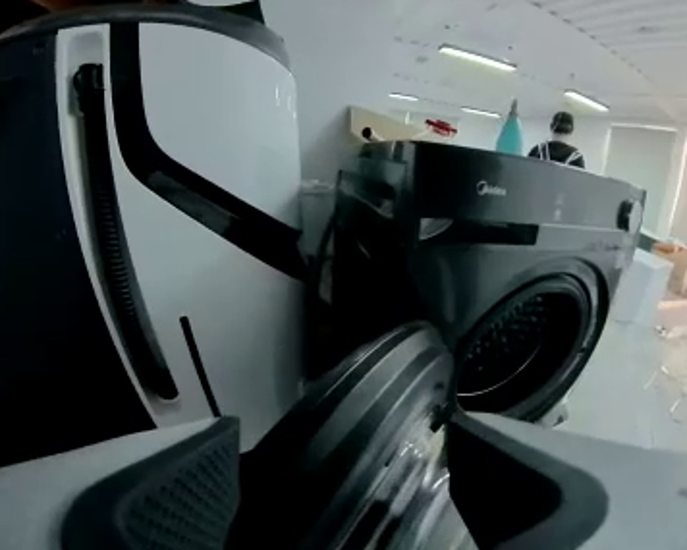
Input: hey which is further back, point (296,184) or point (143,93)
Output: Point (296,184), it's more distant.
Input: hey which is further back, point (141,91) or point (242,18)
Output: Point (242,18), it's more distant.
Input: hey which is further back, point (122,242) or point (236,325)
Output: Point (236,325), it's more distant.
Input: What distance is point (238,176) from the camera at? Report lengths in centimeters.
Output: Somewhere near 41 centimeters.
